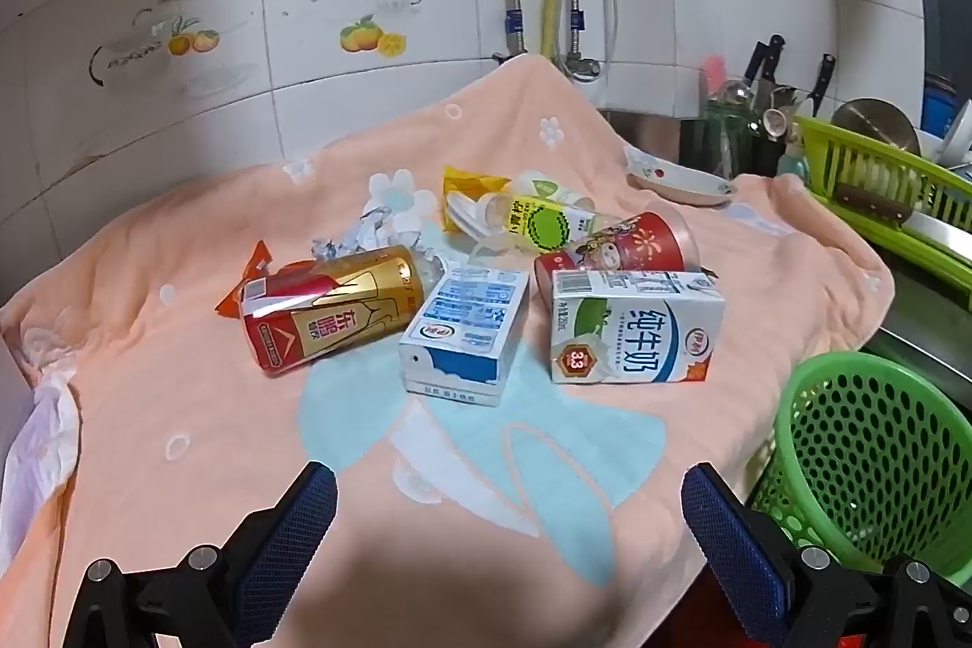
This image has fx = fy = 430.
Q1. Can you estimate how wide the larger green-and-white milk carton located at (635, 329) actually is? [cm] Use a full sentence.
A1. The estimated width of the larger green-and-white milk carton located at (635, 329) is 7.3cm.

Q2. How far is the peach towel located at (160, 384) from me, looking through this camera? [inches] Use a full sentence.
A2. From the viewpoint of this photo, the peach towel located at (160, 384) is 11.5in away.

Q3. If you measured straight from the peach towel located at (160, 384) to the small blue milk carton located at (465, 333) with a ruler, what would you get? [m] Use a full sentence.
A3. Taking depth into account, the peach towel located at (160, 384) and the small blue milk carton located at (465, 333) are 0.294m apart.

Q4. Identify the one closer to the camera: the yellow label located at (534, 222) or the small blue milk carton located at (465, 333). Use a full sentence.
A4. Out of the yellow label located at (534, 222) and the small blue milk carton located at (465, 333), closest to the camera is the small blue milk carton.

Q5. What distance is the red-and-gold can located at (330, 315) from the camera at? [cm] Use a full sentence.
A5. Along the camera's viewing axis, the red-and-gold can located at (330, 315) is 29.0cm out.

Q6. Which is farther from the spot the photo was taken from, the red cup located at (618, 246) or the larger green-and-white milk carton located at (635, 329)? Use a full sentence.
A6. Of the red cup located at (618, 246) and the larger green-and-white milk carton located at (635, 329), the one with the larger depth is the red cup.

